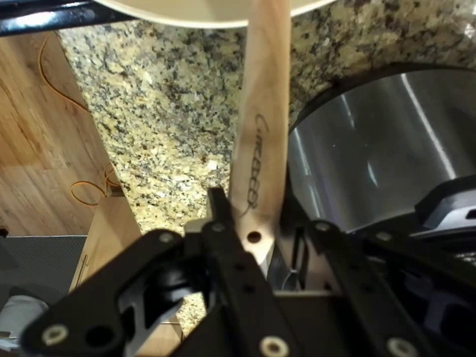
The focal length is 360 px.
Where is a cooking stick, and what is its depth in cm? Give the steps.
Position in the image: (260, 150)
Edges: (238, 129), (287, 133)
Apparent size = √((287 − 238)² + (133 − 129)²) = 49 px
True size ≈ 2.0 cm
Distance = focal length × true size / apparent size = 360 × 2.0 / 49 = 14.7 cm
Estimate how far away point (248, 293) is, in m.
0.088
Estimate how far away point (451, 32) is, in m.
0.313
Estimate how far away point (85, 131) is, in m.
1.618
